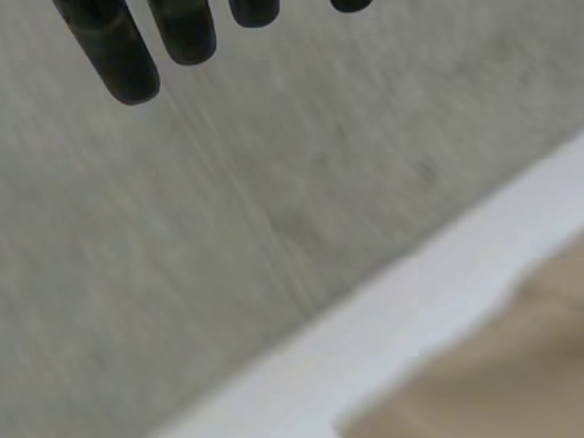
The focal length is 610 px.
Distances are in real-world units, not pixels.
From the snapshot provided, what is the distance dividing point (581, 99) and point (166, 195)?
57.0 cm

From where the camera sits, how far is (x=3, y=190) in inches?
23.27

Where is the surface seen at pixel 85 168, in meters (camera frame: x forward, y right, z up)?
(0.613, -0.196, 0.048)

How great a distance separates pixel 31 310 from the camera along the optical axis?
595 mm

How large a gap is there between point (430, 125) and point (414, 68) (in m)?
0.07

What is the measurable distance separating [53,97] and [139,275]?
0.612 ft

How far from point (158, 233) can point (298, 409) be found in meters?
0.23

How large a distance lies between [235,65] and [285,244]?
0.649 feet

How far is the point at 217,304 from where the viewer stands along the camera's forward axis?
2.119ft

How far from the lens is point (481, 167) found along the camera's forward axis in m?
0.75

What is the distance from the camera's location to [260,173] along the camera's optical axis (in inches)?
26.16

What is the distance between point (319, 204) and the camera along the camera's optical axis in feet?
2.24

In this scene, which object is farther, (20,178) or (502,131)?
(502,131)

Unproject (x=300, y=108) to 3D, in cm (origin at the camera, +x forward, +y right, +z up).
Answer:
(67.9, 1.1, 12.2)

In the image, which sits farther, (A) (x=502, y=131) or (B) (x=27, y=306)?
(A) (x=502, y=131)

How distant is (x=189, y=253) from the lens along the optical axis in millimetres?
640

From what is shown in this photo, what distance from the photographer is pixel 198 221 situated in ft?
2.11

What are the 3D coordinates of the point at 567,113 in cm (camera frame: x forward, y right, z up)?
(79.3, 37.7, 14.6)

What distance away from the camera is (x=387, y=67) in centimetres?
71.3

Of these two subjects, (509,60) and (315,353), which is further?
(509,60)

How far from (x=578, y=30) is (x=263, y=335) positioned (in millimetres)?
594
